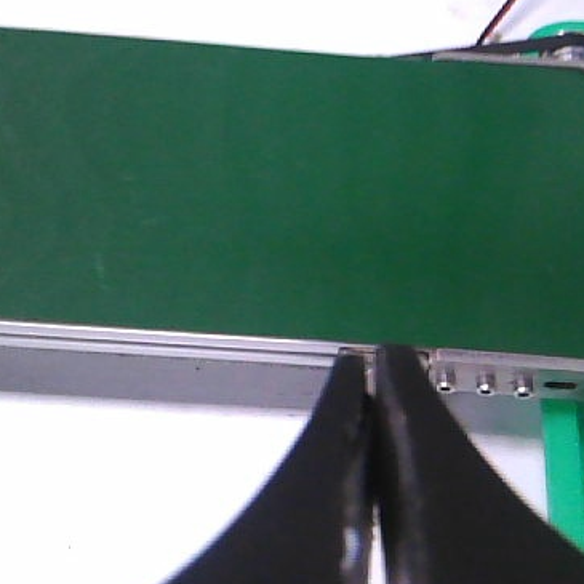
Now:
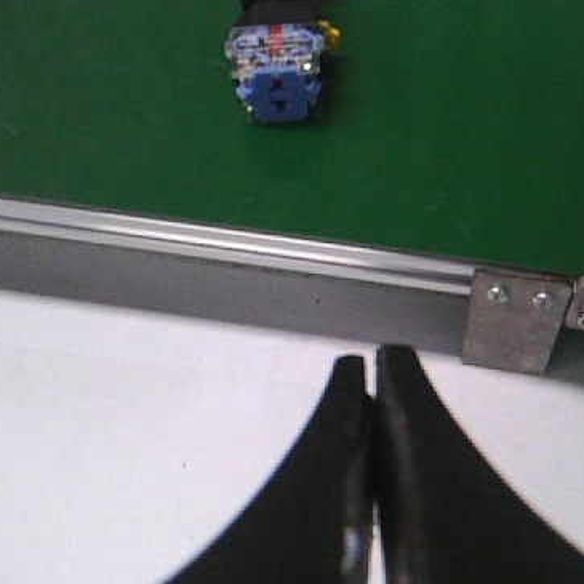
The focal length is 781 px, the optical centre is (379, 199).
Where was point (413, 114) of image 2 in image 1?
[280, 194]
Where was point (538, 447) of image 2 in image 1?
hidden
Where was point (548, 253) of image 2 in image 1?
[407, 328]
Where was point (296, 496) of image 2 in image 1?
on the gripper
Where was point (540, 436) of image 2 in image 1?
hidden
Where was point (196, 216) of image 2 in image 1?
[68, 315]
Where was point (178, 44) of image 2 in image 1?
[44, 132]
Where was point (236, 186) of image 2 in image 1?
[107, 280]
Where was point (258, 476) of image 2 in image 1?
[149, 553]
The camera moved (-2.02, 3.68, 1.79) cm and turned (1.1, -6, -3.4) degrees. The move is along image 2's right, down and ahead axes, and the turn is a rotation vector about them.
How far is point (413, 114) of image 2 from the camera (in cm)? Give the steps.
Same point in image 1: (280, 194)
Lens distortion: small
Without the rotation = (280, 194) rotated by (-1.1, 6, 3.4) degrees = (362, 206)
Shift in y = 206 - 114 = 92 px
Pixels from centre = 206 - 199 = 7 px
Depth = (focal length * move down - pixels from centre * move ahead) / shift = (781 * 3.68 - 7 * 1.79) / 92 = (2874.08 - 12.53) / 92 = 2861.55 / 92 = 31.1 cm
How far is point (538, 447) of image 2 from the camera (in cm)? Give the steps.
Same point in image 1: hidden, so can't triangulate
Depth by eye ≈ 30.6 cm
